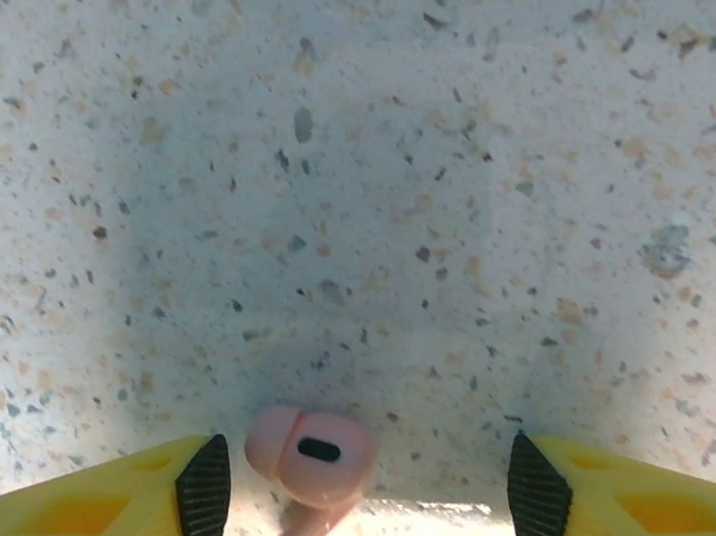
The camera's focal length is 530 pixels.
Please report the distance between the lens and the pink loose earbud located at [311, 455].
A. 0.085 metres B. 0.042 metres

A

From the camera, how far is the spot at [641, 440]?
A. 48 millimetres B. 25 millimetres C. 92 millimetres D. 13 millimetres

C

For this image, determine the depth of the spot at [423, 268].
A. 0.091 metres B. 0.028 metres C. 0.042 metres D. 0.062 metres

A

